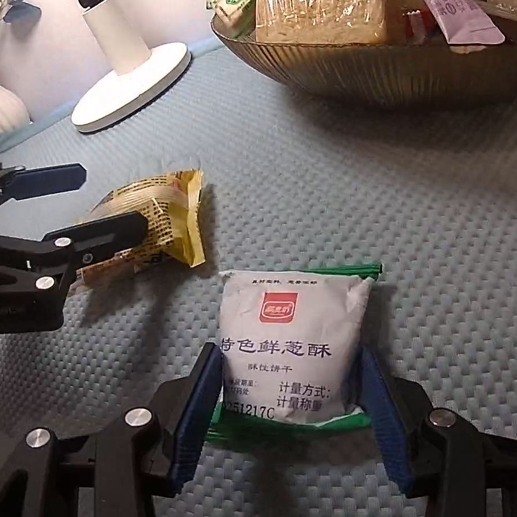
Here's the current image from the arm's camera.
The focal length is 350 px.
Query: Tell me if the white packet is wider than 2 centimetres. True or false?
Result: True.
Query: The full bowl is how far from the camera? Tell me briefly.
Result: 13.7 centimetres.
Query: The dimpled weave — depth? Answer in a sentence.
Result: I'd say 13.9 centimetres.
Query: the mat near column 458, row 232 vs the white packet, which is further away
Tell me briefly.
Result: Farther: the mat
